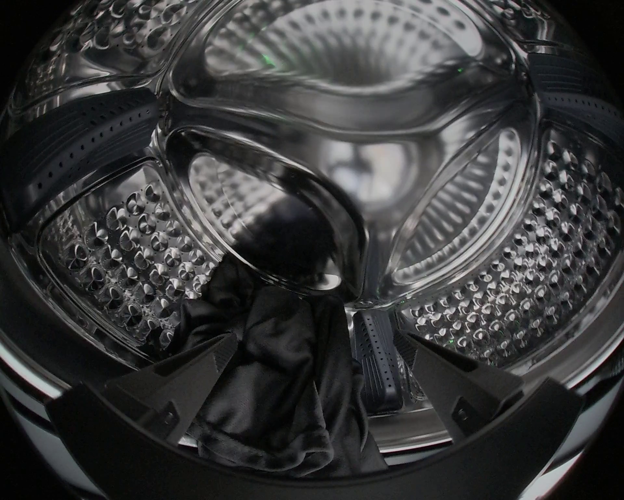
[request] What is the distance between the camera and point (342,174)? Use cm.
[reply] 13.6cm
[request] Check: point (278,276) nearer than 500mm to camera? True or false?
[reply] true
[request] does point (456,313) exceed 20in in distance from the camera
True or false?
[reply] false
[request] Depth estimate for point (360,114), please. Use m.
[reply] 0.104m
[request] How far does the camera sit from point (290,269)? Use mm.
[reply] 276mm
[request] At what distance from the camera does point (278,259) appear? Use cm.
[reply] 26.4cm
